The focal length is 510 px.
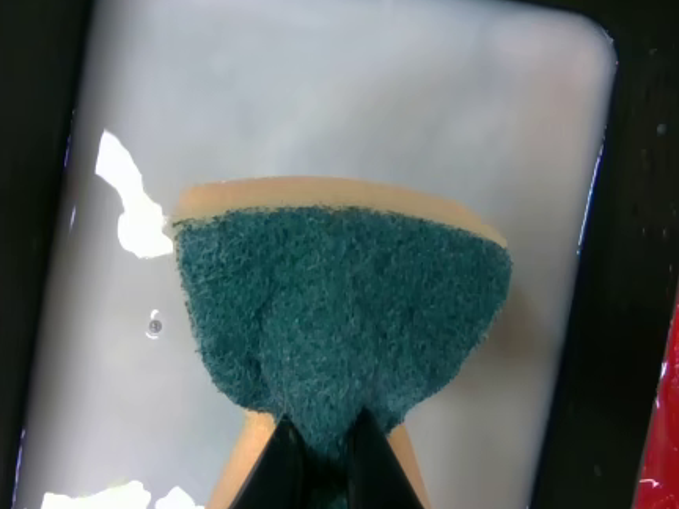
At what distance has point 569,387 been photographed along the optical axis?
0.17m

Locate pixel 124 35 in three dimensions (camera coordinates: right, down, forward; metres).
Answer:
(-0.070, -0.071, 0.165)

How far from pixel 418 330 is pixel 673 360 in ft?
0.44

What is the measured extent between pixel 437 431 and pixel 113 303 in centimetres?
11.7

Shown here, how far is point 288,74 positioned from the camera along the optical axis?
6.57 inches

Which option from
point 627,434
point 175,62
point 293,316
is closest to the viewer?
point 293,316

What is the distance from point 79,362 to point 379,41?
0.478ft

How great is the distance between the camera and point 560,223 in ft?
0.56

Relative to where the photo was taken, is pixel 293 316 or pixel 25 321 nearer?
pixel 293 316

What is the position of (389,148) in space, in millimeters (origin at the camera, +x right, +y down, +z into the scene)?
(16, -35, 169)

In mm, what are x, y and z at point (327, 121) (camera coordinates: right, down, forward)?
(-4, -44, 168)

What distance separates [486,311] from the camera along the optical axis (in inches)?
3.65

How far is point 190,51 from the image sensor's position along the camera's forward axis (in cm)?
16.6

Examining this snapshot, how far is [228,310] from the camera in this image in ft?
0.28

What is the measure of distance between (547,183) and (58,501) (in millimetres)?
197

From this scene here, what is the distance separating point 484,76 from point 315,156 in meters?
0.06

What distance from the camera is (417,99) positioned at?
0.553 feet

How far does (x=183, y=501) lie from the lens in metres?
0.17

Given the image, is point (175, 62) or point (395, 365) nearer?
point (395, 365)

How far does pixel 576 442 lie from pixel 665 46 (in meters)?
0.12

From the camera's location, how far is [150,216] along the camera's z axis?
16.7cm

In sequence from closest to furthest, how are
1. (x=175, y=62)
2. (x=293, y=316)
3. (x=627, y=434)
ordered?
(x=293, y=316) → (x=627, y=434) → (x=175, y=62)

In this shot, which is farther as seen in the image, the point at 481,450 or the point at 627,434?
the point at 481,450
